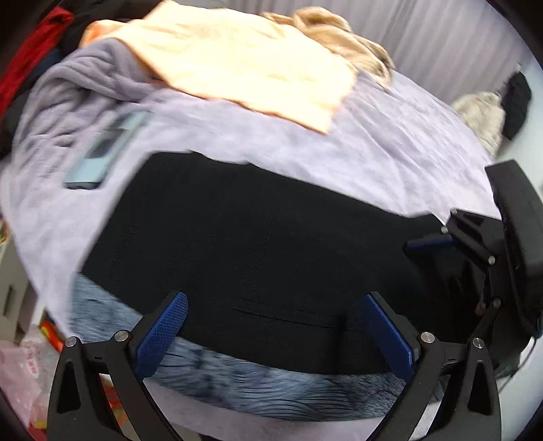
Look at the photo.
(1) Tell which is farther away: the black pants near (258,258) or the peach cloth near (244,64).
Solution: The peach cloth.
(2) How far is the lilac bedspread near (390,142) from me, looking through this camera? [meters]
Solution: About 0.252 meters.
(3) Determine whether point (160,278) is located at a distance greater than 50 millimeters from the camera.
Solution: Yes.
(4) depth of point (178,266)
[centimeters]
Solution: About 13.0 centimeters.
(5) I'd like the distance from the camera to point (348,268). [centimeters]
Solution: About 14.4 centimeters.
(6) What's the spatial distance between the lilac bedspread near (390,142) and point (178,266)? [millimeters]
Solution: About 306 millimeters.
